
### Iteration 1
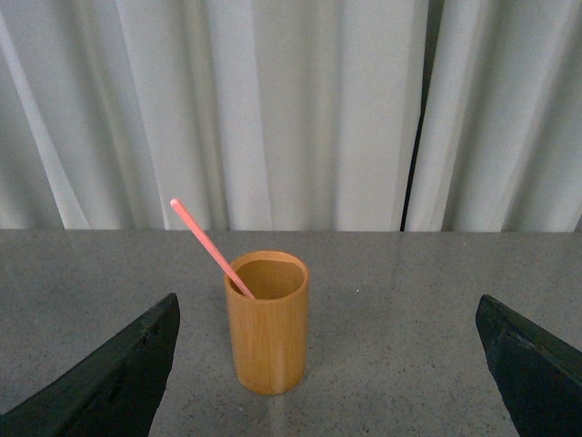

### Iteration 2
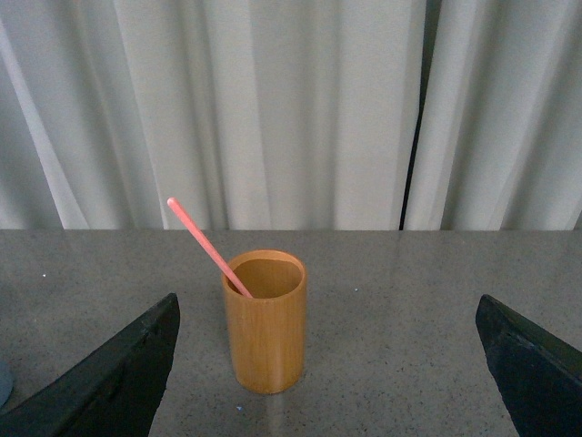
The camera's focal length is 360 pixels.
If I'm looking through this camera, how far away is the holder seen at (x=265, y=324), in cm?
32.4 cm.
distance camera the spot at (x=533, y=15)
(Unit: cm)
48.3 cm.
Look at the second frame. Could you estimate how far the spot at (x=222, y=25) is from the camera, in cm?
48.8 cm.
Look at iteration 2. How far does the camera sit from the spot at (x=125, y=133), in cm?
63.1 cm.
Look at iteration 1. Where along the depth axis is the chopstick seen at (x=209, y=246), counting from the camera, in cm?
32.1 cm.
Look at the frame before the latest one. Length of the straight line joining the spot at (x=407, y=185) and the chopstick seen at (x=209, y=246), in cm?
43.3 cm.
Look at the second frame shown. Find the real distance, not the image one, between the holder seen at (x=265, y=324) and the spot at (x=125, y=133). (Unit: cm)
47.8 cm.
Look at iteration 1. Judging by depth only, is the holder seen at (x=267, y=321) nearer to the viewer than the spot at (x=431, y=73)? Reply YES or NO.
YES.
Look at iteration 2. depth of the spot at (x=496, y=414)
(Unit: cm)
35.3 cm.
